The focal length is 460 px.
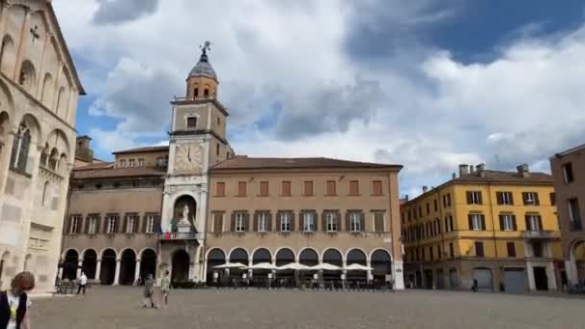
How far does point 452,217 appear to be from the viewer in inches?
1714

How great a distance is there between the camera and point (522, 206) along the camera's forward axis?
43.4 meters

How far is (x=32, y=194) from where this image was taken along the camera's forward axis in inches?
795

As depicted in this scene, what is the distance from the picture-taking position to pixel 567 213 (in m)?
32.2

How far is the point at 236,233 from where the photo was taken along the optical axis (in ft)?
131

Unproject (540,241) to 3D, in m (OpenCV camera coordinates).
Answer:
(22.58, 7.04, 42.15)

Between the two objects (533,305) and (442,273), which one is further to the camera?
(442,273)

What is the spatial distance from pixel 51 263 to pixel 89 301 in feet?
16.7

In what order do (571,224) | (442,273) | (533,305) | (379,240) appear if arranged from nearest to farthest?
(533,305), (571,224), (379,240), (442,273)

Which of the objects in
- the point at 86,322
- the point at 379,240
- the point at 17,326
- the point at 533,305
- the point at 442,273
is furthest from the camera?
the point at 442,273

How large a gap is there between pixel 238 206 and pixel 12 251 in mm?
22928

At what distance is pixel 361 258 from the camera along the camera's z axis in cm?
3834

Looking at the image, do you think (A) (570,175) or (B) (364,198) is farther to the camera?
(B) (364,198)

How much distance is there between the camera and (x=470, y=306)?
18322 mm

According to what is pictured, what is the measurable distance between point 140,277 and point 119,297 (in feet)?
65.1

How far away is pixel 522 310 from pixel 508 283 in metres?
27.9

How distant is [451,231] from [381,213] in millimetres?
8844

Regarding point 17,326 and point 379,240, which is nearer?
point 17,326

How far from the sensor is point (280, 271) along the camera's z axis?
39.0 meters

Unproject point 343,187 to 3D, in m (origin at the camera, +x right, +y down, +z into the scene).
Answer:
(4.42, 2.02, 40.31)

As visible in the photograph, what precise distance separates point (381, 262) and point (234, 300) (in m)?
20.5

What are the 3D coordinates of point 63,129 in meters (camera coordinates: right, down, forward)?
(-11.56, -1.75, 23.31)

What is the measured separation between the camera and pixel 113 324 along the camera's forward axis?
11.0 metres
